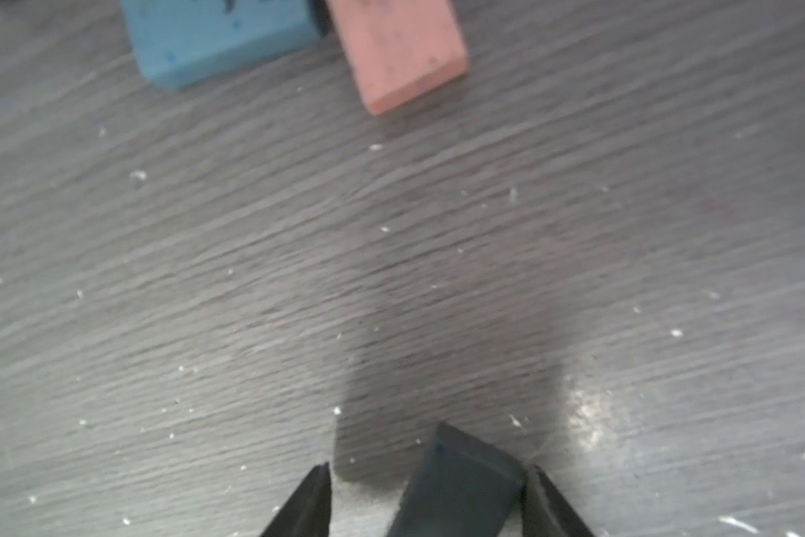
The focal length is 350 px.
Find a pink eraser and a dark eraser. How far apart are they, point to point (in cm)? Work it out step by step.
Pink eraser: pixel (399, 37), depth ≈ 7.5 cm
Dark eraser: pixel (452, 509), depth ≈ 8.3 cm
Offset across the image ≈ 10.0 cm
Depth offset = 8.3 - 7.5 = 0.8 cm
Distance = √(offset across the image² + depth offset²) = √(10.0² + 0.8²) = 10.0 cm
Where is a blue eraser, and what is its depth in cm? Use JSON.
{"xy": [213, 20], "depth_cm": 7.9}
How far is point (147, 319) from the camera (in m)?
0.10
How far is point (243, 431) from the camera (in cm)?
10.2
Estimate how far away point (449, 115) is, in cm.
8.5
